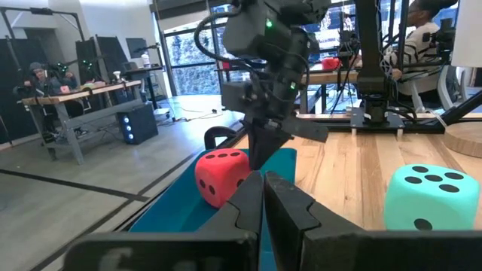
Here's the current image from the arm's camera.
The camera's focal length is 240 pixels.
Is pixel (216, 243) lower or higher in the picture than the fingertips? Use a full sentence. Pixel (216, 243) is lower in the picture.
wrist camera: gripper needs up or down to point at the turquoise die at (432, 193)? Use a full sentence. For pointing at the turquoise die at (432, 193), the required shift in the wrist image is down.
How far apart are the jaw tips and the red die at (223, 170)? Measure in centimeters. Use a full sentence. The red die at (223, 170) is located 28.9cm from the end effector's fingertips.
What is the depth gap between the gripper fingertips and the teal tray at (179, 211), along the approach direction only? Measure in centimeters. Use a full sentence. The approach depth from the fingertips to the teal tray at (179, 211) is about 23.0cm.
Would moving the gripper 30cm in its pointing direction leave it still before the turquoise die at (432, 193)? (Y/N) N
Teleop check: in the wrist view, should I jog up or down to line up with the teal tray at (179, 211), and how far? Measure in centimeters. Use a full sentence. On the wrist cam picture, the teal tray at (179, 211) is away from where the fingers aim, vertically, by 19.0cm down.
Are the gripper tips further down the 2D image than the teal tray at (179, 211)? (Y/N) N.
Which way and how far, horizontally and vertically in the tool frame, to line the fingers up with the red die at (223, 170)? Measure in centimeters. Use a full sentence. The in-plane displacement from the gripper axis to the red die at (223, 170) amounts to 4.2cm left and 12.9cm down.
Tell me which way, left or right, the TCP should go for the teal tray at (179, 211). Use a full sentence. To reach the teal tray at (179, 211), the hand has to go left.
